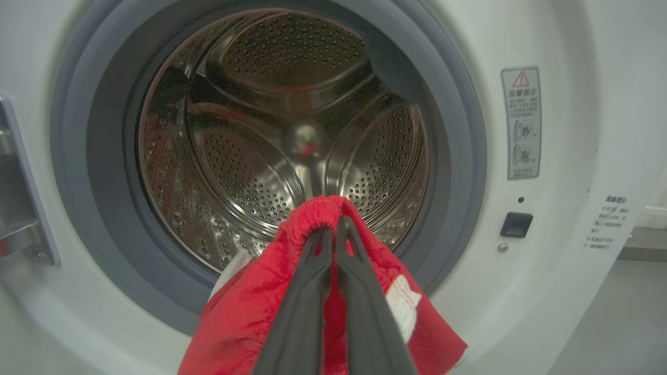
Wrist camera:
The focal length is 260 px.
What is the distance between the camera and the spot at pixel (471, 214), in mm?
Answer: 193 mm
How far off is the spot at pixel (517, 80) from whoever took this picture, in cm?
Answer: 16.3 cm
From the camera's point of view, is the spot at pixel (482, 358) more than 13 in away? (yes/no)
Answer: no
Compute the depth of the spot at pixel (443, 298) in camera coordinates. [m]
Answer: 0.216 m
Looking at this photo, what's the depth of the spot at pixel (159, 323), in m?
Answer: 0.233 m
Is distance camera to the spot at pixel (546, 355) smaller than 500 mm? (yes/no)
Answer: yes
